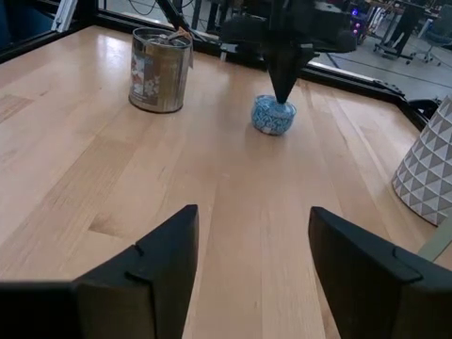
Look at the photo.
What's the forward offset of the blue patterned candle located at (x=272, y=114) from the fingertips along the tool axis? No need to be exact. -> 33 cm
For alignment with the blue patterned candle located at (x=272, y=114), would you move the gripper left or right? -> Right
